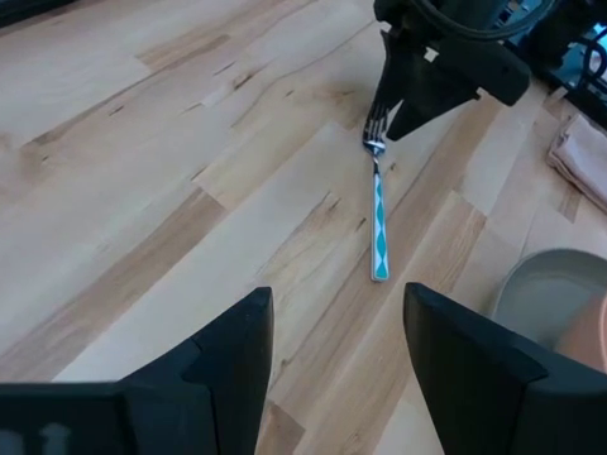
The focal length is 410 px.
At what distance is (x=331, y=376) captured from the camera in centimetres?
27.1

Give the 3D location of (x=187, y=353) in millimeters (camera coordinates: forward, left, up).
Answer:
(68, 19, -21)

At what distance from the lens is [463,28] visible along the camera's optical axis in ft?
0.904

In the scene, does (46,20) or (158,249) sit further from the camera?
(46,20)

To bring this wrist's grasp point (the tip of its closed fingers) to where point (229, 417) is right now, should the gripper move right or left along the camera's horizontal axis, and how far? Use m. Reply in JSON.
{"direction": "left", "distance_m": 0.021}

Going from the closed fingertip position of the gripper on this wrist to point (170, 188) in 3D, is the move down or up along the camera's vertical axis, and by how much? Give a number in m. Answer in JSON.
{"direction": "up", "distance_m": 0.048}

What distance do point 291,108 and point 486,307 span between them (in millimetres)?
243

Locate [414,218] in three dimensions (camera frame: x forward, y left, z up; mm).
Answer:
(363, -97, 8)

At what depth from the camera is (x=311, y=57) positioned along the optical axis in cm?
41.9

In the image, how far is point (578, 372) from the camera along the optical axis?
0.201 ft

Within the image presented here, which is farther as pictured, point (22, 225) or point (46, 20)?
point (46, 20)

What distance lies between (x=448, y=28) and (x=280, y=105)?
0.496 ft

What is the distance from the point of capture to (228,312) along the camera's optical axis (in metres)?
0.088

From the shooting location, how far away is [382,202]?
14.15 inches

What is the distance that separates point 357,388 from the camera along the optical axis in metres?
0.272

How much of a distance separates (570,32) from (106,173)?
565 mm

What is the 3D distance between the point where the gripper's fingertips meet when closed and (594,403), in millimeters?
68

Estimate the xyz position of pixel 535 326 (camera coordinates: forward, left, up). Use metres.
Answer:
(0.343, -0.195, -0.083)

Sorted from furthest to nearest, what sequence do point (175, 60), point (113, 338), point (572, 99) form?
point (572, 99), point (175, 60), point (113, 338)

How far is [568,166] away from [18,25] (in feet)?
1.800

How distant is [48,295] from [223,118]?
0.188 metres

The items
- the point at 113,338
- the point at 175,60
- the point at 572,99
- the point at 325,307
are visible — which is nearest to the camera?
the point at 113,338

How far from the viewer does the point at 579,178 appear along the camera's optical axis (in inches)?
18.17

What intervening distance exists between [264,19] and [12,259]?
0.326 m

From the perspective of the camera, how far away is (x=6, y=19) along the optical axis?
310mm

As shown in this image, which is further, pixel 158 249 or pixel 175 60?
pixel 175 60

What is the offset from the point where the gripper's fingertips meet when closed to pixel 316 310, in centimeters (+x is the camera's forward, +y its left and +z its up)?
(18.0, 0.0, -3.8)
